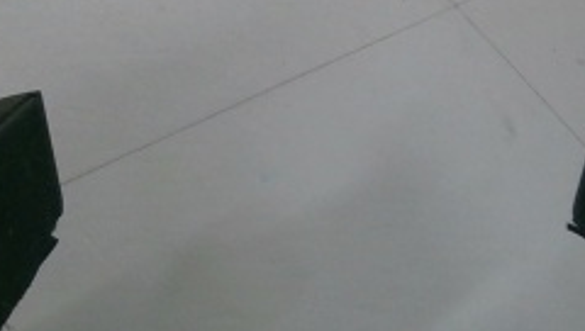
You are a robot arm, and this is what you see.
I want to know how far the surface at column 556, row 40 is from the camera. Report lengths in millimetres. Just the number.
193

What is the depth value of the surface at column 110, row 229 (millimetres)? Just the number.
135

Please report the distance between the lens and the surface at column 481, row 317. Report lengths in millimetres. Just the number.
141

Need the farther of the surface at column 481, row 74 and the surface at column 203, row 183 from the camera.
surface at column 481, row 74

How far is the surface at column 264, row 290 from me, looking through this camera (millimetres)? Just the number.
135

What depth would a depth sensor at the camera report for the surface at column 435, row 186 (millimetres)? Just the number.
157

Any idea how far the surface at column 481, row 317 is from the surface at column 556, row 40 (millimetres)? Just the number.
110

